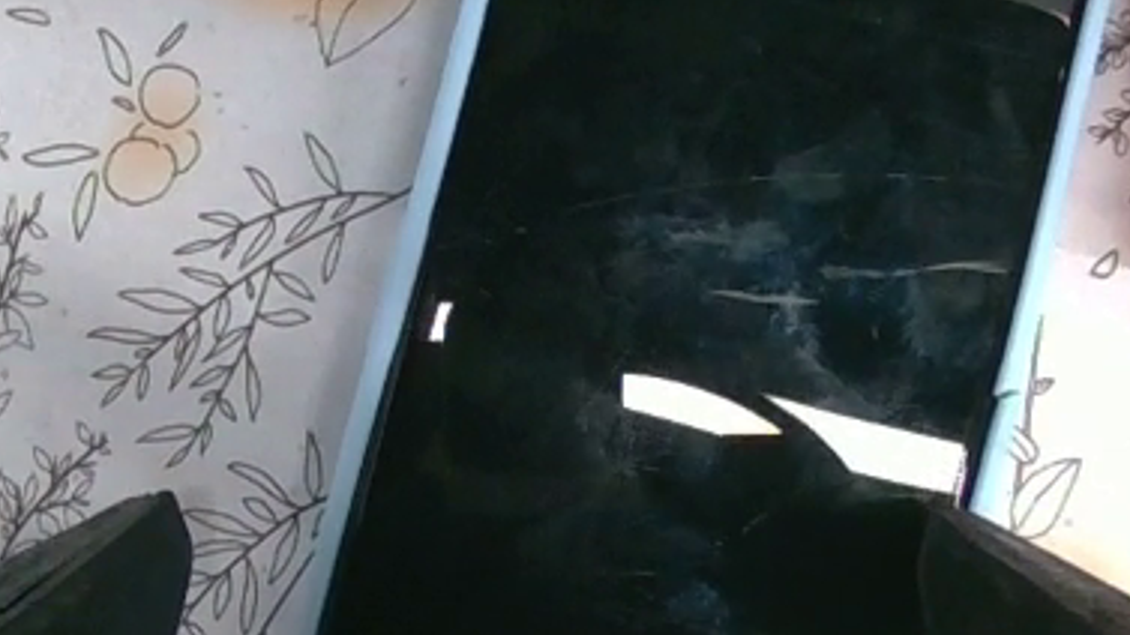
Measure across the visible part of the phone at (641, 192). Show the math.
Actual span ≈ 7.2 cm
Edge pixels: (434, 138), (1019, 292)
Apparent span = √((1019 − 434)² + (292 − 138)²) = 605 px
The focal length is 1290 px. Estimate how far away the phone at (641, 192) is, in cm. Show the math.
Distance from the camera = focal length × actual span ÷ apparent span = 1290 × 7.2 ÷ 605 = 15.4 cm
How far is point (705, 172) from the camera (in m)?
0.154
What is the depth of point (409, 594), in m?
0.153
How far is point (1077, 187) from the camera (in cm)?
16.5
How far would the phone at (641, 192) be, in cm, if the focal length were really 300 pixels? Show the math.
Distance from the camera = focal length × actual span ÷ apparent span = 300 × 7.2 ÷ 605 = 3.6 cm
